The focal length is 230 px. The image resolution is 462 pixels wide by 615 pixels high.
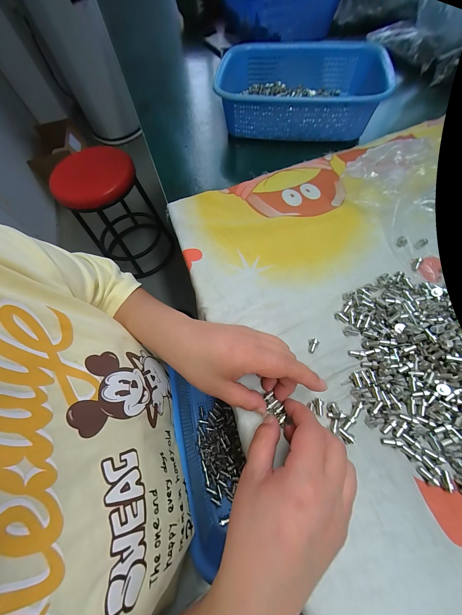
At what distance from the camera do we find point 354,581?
17.4cm

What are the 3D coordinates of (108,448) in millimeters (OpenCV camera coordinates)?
(-94, 108, 176)

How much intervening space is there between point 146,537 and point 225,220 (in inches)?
13.87

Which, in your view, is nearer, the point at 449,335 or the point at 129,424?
the point at 129,424

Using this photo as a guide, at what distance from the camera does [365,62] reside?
0.41 m

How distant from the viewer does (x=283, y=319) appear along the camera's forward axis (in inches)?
10.52

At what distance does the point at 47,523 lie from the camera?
0.14 meters

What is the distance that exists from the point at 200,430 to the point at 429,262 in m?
0.39

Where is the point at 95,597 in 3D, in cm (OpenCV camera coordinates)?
(-8.1, 17.5, 13.8)

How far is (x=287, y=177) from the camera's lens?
37.6 centimetres

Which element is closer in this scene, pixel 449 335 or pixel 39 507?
pixel 39 507

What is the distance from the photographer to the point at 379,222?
31.7 cm

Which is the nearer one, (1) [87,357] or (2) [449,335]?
(1) [87,357]

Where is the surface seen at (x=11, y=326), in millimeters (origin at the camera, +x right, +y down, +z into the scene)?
(-153, 13, 159)

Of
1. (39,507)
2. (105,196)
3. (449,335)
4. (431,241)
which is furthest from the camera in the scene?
(105,196)

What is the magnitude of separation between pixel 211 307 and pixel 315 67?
0.50 m

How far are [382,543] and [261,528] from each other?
0.12 m

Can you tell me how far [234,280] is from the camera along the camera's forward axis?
299mm

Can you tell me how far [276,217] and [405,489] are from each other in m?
0.33

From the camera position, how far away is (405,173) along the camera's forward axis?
295 mm

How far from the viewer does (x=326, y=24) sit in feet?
1.73

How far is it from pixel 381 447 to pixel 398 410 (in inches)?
1.49

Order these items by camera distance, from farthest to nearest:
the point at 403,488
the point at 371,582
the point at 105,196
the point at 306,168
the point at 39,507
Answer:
1. the point at 105,196
2. the point at 306,168
3. the point at 403,488
4. the point at 371,582
5. the point at 39,507
